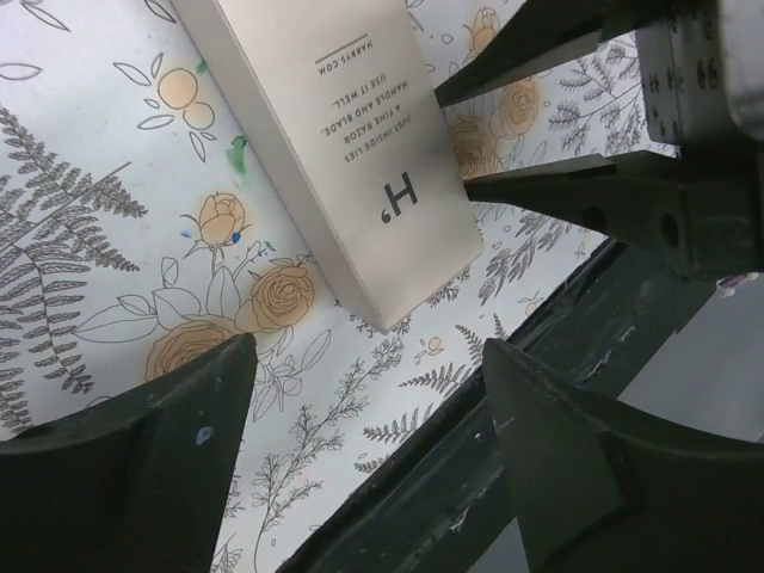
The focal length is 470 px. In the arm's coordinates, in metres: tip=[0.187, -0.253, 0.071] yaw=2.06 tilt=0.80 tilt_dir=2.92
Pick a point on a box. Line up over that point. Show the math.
Box: pixel (322, 80)
Spot straight below the gripper: (296, 301)
Gap right in the picture: about -0.005 m (as if seen from straight overhead; perspective puts the point's pixel right of the landing spot)
Gap up in the picture: about 0.080 m
Picture right, in the arm's axes = (cos(yaw), sin(yaw)) = (cos(2.06), sin(2.06)) = (-0.470, 0.883)
Picture up, in the arm's axes = (-sin(yaw), cos(yaw)) = (-0.883, -0.470)
Move = gap right * picture right + gap up * picture up = -0.005 * (-0.470, 0.883) + 0.080 * (-0.883, -0.470) = (-0.068, -0.042) m
New position = tip + move = (0.187, -0.253) + (-0.068, -0.042) = (0.119, -0.295) m
Distance to move = sqrt((-0.068)^2 + (-0.042)^2) = 0.080 m
Lined up before moving (within 0.02 m)? 0.080 >= 0.02, so no
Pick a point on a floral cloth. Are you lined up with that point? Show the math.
Floral cloth: pixel (152, 245)
Spot straight below the gripper: (296, 301)
Gap right in the picture: about -0.052 m
Gap up in the picture: about 0.029 m
Picture right, in the arm's axes = (cos(yaw), sin(yaw)) = (cos(2.06), sin(2.06)) = (-0.470, 0.883)
Picture up, in the arm's axes = (-sin(yaw), cos(yaw)) = (-0.883, -0.470)
Move = gap right * picture right + gap up * picture up = -0.052 * (-0.470, 0.883) + 0.029 * (-0.883, -0.470) = (-0.001, -0.060) m
New position = tip + move = (0.187, -0.253) + (-0.001, -0.060) = (0.186, -0.313) m
Distance to move = sqrt((-0.001)^2 + (-0.060)^2) = 0.060 m
Lined up (within 0.02 m)? 0.060 >= 0.02, so no
